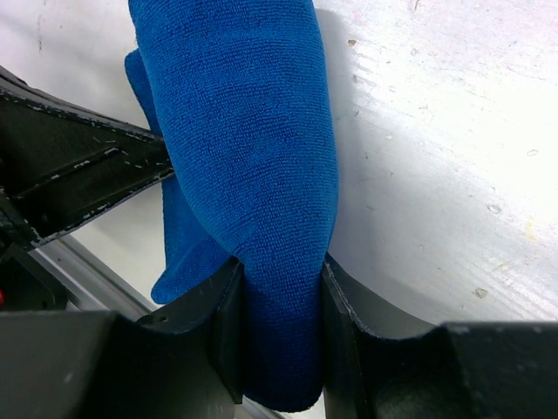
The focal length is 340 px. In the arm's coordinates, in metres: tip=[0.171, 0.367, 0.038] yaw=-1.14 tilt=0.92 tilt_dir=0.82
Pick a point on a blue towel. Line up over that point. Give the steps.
Blue towel: at (235, 69)
Spot straight below the gripper: (307, 247)
Error right in the image ≈ -0.002 m
Error up in the image ≈ 0.070 m
Image right, in the arm's axes = (cos(yaw), sin(yaw)) = (cos(-1.14), sin(-1.14)) = (0.418, -0.909)
Image up, in the arm's axes = (-sin(yaw), cos(yaw)) = (0.909, 0.418)
Move = error right · image right + error up · image up = -0.002 · (0.418, -0.909) + 0.070 · (0.909, 0.418) = (0.063, 0.031) m
Goal = tip + move = (0.171, 0.367) + (0.063, 0.031) = (0.234, 0.398) m
Length of the move = √(0.063² + 0.031²) = 0.070 m
Lined up to begin with (within 0.02 m)? 0.070 ≥ 0.02, so no
